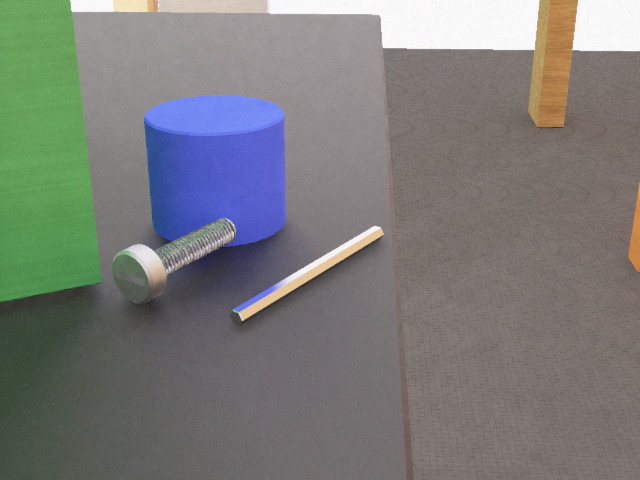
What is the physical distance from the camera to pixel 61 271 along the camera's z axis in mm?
298

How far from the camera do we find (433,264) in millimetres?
2233

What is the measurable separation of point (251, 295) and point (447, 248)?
204.9cm

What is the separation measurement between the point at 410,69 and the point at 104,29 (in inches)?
139.11

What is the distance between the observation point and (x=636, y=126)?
3.326 m

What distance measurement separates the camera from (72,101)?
279 mm

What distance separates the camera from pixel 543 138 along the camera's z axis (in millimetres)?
3189

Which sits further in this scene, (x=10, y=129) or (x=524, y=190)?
(x=524, y=190)

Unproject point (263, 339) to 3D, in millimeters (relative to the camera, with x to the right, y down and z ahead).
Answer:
(-18, 31, 276)

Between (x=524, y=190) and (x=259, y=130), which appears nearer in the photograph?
(x=259, y=130)

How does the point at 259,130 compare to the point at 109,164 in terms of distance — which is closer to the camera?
the point at 259,130

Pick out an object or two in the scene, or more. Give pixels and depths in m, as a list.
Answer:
- bolt [152,267]: 0.289 m
- cylinder [217,166]: 0.324 m

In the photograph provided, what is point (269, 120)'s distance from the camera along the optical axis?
33.4 cm

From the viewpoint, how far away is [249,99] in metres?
0.362

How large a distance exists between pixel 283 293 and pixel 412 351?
1.580 meters

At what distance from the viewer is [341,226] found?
0.358 meters

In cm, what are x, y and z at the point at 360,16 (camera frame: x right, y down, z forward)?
(3.6, -19.9, 79.3)

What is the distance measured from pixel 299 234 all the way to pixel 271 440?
133 millimetres
